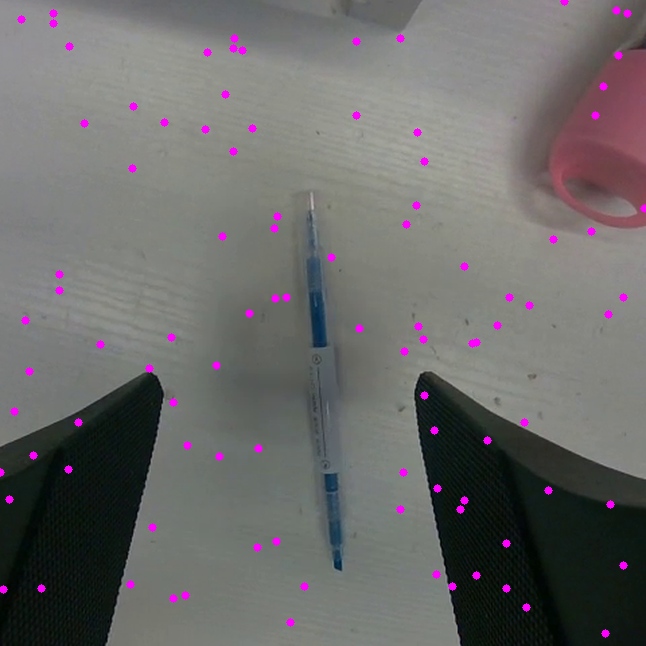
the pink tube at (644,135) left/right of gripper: right
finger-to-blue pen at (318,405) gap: 5.0 cm
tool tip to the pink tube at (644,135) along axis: 5.3 cm
